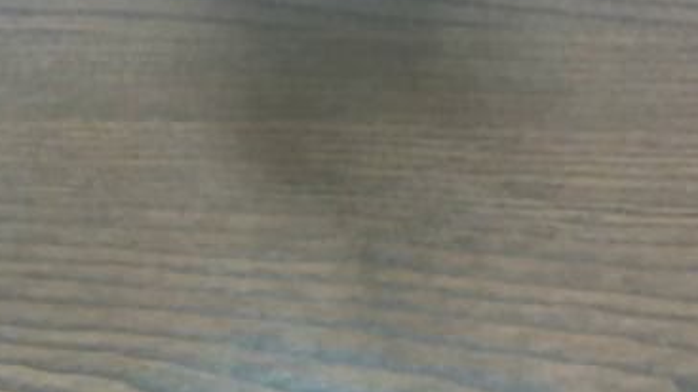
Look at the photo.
Query: what is distance of the spot at pixel (215, 309) to the camera
Answer in metres. Round it. Format: JSON
Result: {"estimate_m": 0.30}
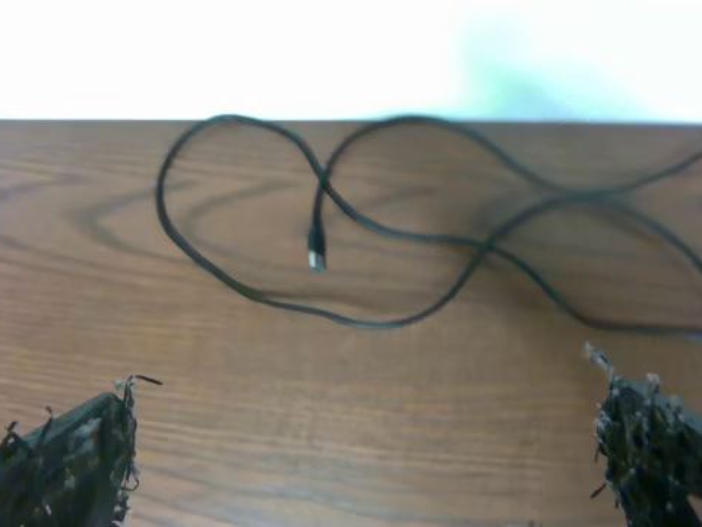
Query: what is distance of the spot at pixel (224, 91) to the camera
Answer in metres. Round it. Format: JSON
Result: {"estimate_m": 0.39}
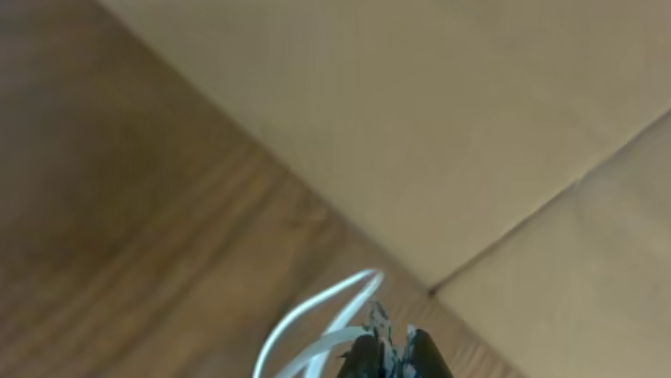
Query: what is distance of the spot at pixel (541, 251) to the camera
Answer in metres. Round it. Format: JSON
Result: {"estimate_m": 0.23}
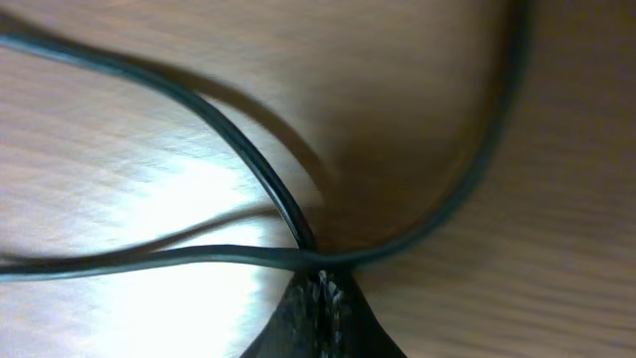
Query: what is distance of the spot at pixel (514, 249) to the camera
Answer in metres. Round it. Format: JSON
Result: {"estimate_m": 0.09}
